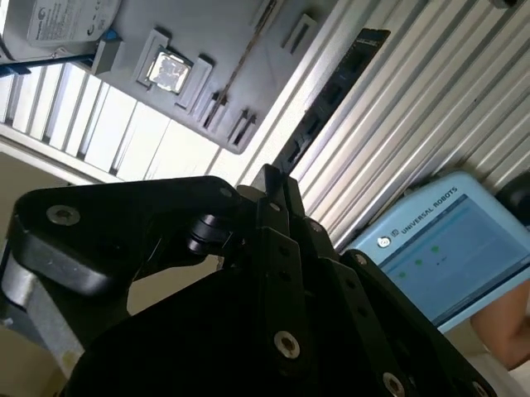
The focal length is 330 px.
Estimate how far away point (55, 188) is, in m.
0.08
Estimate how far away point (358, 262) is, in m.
0.11
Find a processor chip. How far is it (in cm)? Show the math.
Position in the image: (168, 74)
Opposite edges: (161, 88), (176, 56)
Span in the image = sqrt((176 - 161)^2 + (88 - 56)^2) = 35 px
Physical span ≈ 3.5 cm
Distance from the camera = focal length * physical span / span in the image = 330 * 3.5 / 35 = 33.0 cm
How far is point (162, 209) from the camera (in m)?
0.09
